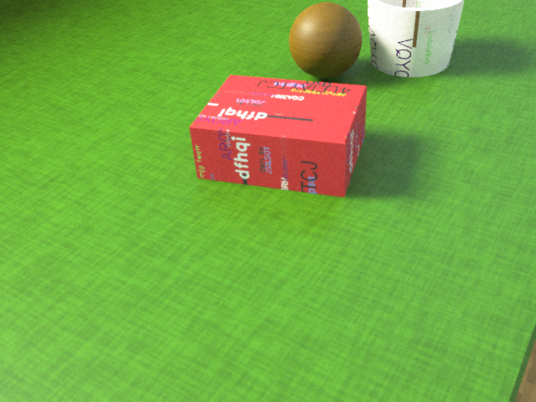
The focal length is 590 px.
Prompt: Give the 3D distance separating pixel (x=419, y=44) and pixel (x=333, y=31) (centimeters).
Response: 7

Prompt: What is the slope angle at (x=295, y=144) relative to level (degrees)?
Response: 90

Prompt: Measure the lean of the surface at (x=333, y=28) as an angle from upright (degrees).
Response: 40

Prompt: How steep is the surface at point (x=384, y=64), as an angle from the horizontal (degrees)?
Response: 84

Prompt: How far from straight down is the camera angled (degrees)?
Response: 53

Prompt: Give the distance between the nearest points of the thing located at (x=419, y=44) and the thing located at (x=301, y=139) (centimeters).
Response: 9

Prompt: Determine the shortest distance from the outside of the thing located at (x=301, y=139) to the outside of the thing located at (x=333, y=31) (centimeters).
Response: 6

